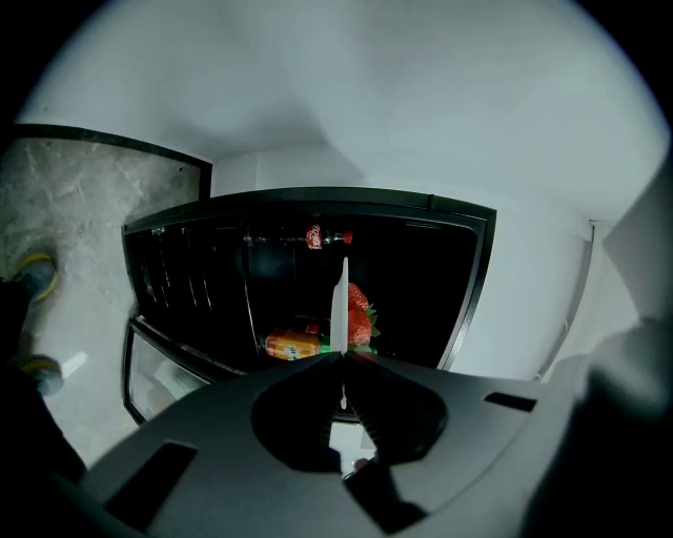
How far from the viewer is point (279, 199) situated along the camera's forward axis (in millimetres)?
194

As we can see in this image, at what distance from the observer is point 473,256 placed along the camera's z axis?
0.603 feet

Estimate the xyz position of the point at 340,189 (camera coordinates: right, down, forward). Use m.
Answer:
(0.003, -0.100, 0.183)

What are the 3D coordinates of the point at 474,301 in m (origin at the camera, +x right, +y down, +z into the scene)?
(0.213, 0.048, 0.200)

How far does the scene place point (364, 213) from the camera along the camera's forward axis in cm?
18.8

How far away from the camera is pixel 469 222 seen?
0.172 m

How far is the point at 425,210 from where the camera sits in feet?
0.581

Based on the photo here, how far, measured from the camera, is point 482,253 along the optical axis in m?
0.180

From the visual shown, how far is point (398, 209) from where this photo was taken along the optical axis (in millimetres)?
181

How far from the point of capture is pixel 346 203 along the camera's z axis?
0.613 ft

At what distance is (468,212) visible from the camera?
0.168 m

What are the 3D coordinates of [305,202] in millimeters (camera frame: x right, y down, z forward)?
(-41, -88, 192)
